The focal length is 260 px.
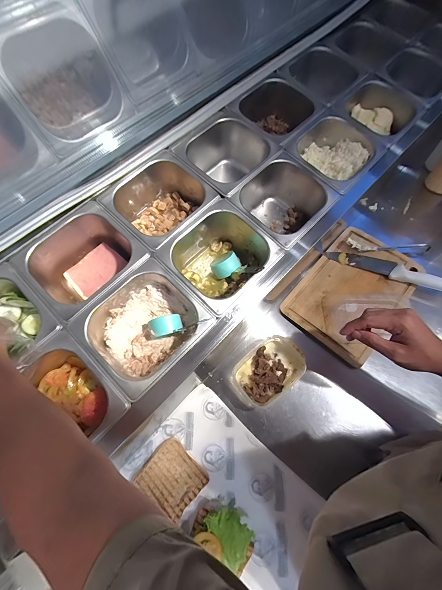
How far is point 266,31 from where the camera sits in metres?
0.74

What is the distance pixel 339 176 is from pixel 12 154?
63.9 cm

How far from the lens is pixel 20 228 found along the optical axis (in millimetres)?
467

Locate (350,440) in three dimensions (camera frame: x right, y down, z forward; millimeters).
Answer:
(237, 266, 479)

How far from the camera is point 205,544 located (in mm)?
391

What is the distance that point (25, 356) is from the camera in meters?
0.38

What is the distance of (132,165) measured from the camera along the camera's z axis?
51.7cm

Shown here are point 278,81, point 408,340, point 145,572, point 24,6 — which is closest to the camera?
point 145,572

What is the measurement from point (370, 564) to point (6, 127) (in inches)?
27.57

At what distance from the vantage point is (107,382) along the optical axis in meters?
0.39

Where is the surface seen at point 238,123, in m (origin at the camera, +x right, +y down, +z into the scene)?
(0.038, -0.369, 0.561)

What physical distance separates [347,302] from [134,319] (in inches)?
17.19

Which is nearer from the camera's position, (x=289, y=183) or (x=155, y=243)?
(x=155, y=243)

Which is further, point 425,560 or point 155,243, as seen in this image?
point 155,243

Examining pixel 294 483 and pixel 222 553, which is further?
pixel 294 483

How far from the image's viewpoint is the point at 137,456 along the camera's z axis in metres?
0.47

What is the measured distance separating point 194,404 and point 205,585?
0.35 meters

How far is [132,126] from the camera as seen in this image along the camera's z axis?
52.0 centimetres

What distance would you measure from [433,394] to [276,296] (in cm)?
34.6

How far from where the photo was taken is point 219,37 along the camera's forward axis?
1.865ft

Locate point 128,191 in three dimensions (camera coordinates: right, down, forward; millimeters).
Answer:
(-186, -207, 527)

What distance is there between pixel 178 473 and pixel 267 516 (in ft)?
0.53

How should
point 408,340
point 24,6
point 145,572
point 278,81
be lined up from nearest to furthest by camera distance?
1. point 145,572
2. point 408,340
3. point 24,6
4. point 278,81
